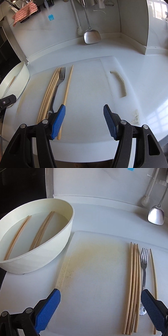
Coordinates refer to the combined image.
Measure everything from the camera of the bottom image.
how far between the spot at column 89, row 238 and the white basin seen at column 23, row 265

~7.3 inches

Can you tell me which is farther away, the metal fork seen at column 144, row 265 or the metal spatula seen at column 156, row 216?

The metal spatula

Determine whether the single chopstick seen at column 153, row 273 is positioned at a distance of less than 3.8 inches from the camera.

No

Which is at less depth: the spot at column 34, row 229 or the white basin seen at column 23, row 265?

The white basin seen at column 23, row 265

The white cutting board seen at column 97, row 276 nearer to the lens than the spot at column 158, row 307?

No

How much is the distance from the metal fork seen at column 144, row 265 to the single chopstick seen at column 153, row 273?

~1.4 inches

